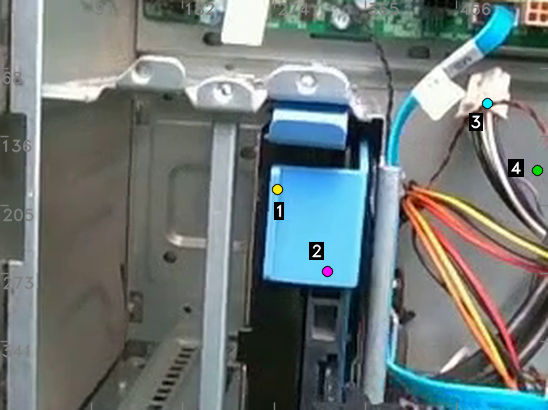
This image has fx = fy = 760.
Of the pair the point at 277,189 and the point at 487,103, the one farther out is the point at 487,103.
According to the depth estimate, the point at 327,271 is 0.169 meters from the camera.
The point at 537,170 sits 0.310 meters from the camera.
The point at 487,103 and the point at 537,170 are 0.049 meters apart.
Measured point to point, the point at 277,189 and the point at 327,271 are 0.022 meters apart.
